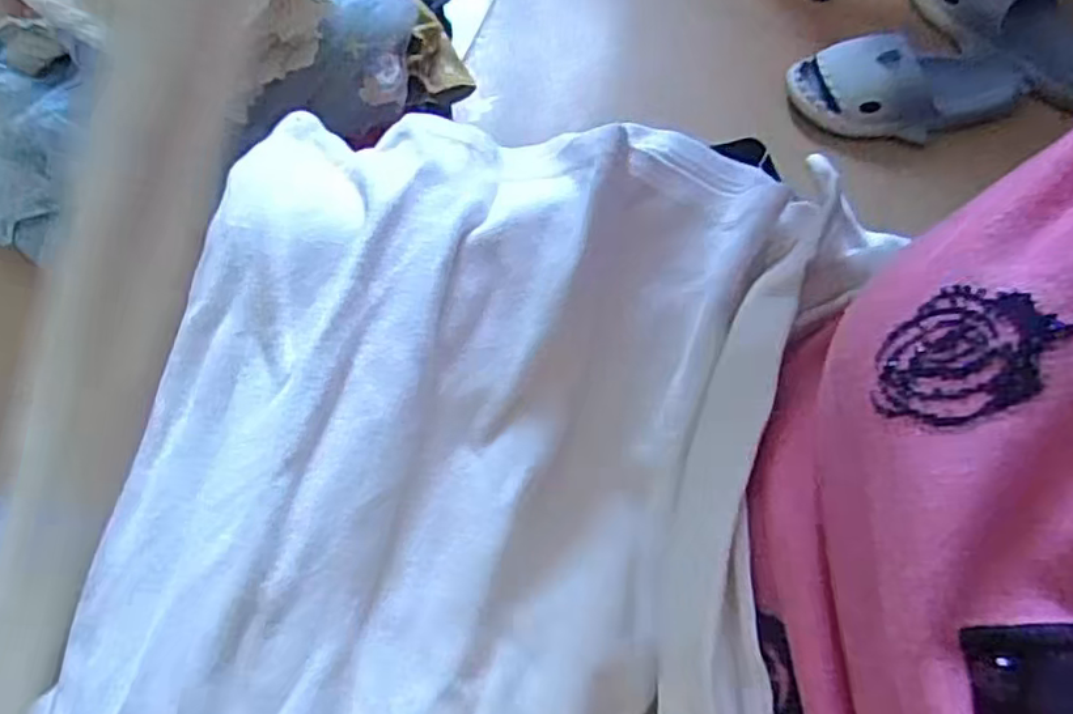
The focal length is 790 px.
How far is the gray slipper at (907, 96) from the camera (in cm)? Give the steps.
Opposite edges: (785, 75), (1027, 93)
Real span parallel to the image plane ≈ 27.2 cm
Apparent span = √((1027 - 785)² + (93 - 75)²) = 243 px
Depth = focal length · real span / apparent span = 790 · 27.2 / 243 = 88.4 cm
